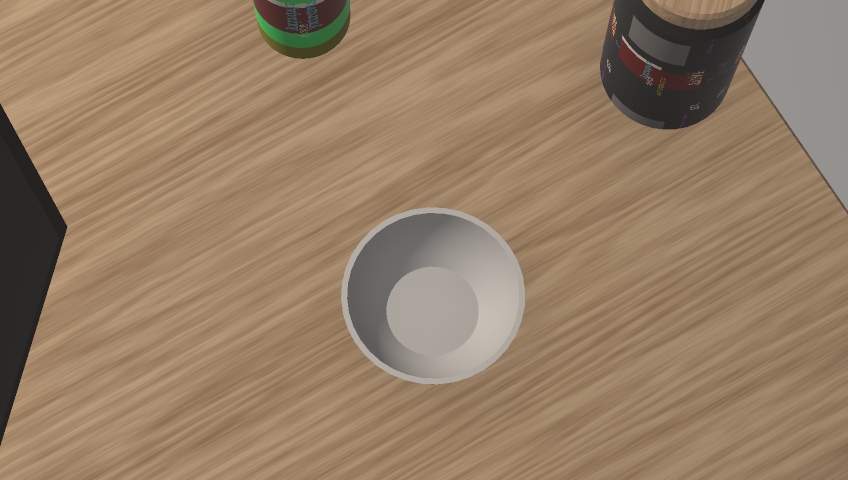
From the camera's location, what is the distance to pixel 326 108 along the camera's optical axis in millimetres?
1037

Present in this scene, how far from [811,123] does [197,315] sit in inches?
35.38

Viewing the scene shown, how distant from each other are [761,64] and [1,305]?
107.3 centimetres

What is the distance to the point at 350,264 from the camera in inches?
38.38

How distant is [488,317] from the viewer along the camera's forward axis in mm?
994

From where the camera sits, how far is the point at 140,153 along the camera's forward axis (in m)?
1.03

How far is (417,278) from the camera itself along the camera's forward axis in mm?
1004

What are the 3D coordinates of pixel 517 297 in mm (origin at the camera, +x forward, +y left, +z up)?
(973, -47, -29)

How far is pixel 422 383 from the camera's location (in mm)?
957

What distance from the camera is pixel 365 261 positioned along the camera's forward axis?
3.236ft

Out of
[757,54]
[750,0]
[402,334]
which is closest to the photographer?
[750,0]

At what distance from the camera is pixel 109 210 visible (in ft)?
3.34

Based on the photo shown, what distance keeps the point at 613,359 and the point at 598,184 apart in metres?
0.10

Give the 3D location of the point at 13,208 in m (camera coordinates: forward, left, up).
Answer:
(0.822, 0.173, 0.013)

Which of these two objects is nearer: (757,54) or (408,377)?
(408,377)

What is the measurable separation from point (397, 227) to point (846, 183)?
0.85 meters

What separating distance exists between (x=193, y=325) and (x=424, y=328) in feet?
0.39

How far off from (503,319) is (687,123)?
0.480 ft

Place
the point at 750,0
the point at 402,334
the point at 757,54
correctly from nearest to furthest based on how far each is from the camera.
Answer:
the point at 750,0 → the point at 402,334 → the point at 757,54

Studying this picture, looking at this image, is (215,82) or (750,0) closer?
(750,0)

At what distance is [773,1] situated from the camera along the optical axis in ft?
5.88

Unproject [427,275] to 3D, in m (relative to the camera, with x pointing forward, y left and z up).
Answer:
(1.005, -0.002, -0.018)

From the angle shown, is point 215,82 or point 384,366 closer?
point 384,366
